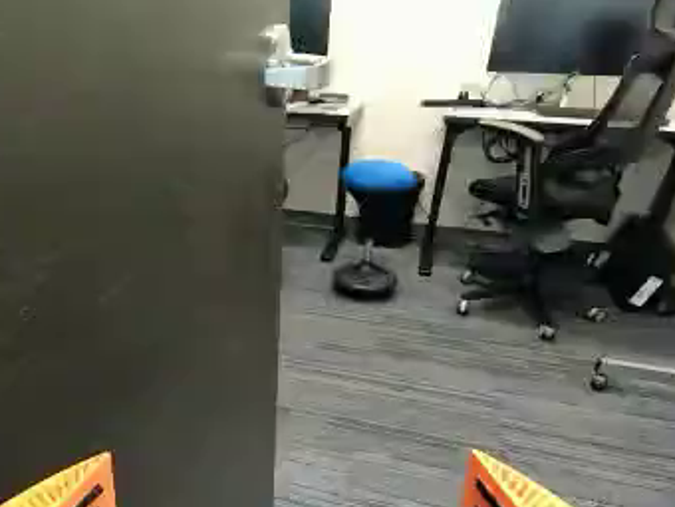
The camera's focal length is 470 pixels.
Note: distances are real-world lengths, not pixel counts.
Measure point (495, 112) to point (618, 390), straight line. Roughly is fine. Reply in plain English.
The distance is about 1.5m.
Quick sanity check: point (324, 247) more than 4m out from the camera?
No
I need to know: is point (396, 48) over 1m from the camera?
Yes
So how far away from us is point (437, 350) in this picture? Roughly is fine. Reply in plain English.
It's about 1.9m away.
Find the distance between point (328, 223) and the camera. Roughly is fine. Reply in plain English.
That's 3.3m.
Give the depth of point (495, 112) relative to the camera. Roughly is fine. Reply in plain English.
Approximately 2.6m.
